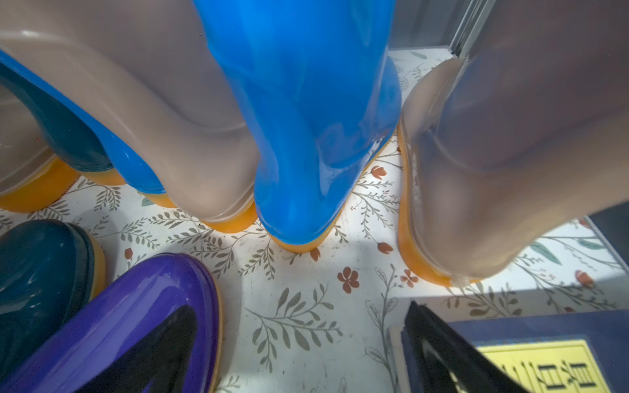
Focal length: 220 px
Query: Is the glossy purple rubber boot left or right of the gripper, and by how much?
1: left by 2.1 inches 2: right by 2.1 inches
Result: 1
Query: For this image, determine the depth of the glossy purple rubber boot.
1: 2.9 inches 2: 1.4 inches 3: 5.7 inches 4: 0.7 inches
Result: 1
